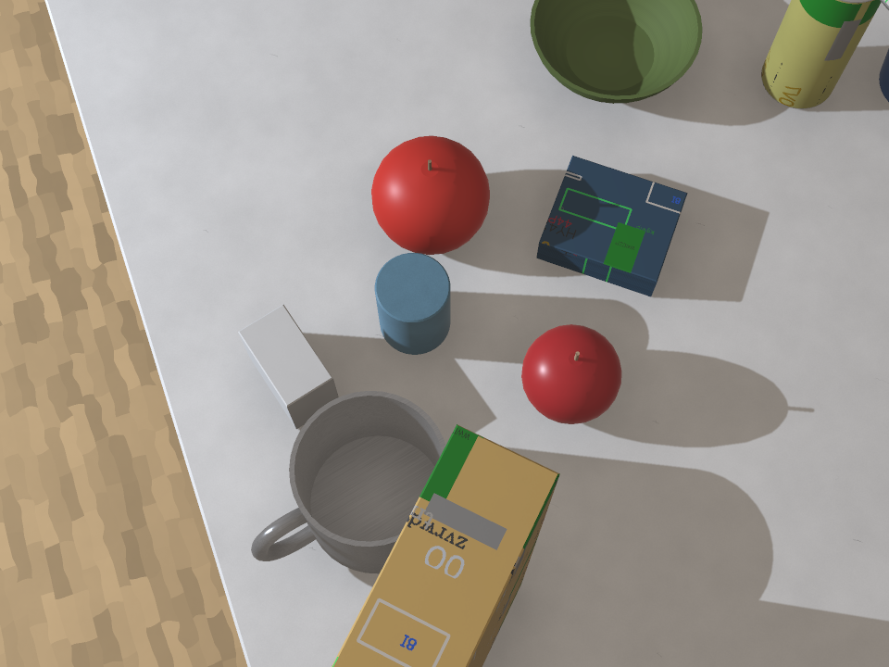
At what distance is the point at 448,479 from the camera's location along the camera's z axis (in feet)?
1.591

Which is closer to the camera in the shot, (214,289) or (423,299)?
(423,299)

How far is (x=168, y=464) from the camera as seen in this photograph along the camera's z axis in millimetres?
1501

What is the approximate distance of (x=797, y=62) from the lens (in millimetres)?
819

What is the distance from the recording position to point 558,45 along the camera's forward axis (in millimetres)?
880

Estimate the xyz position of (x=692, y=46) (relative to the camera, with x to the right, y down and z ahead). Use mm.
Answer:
(176, -204, 852)

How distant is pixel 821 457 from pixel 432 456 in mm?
253

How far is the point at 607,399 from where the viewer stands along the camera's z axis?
74.8 cm

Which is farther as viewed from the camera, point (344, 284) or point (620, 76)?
point (620, 76)

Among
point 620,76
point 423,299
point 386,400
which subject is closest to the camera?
point 386,400

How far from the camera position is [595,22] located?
892 millimetres

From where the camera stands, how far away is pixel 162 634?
1.427 meters

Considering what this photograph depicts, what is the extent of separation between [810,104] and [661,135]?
0.357 feet

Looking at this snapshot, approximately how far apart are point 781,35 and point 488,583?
512mm

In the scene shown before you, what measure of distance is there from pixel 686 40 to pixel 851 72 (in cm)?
12.8

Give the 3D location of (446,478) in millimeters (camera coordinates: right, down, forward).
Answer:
(1, 59, 485)

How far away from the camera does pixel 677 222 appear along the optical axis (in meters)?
0.808
